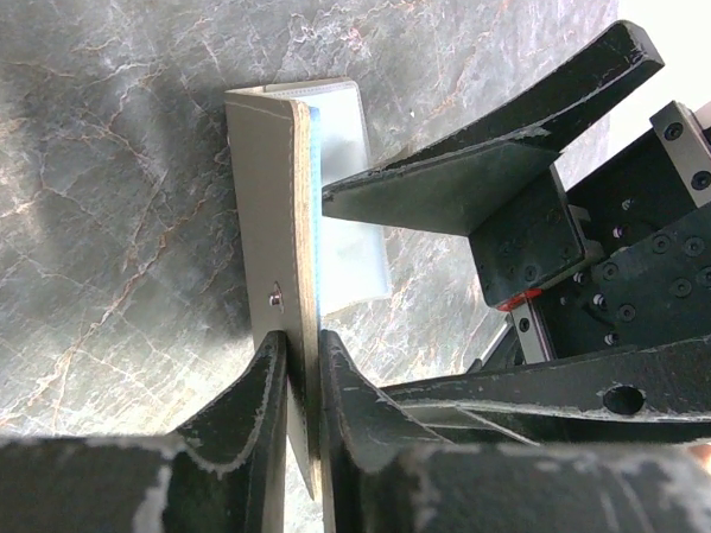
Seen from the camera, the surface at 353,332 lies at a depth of 27.4 centimetres.
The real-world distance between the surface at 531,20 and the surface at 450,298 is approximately 20.6 centimetres.
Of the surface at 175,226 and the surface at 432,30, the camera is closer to the surface at 175,226.
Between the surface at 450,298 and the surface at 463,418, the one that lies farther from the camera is the surface at 450,298.
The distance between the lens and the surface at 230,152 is 18.6 centimetres.
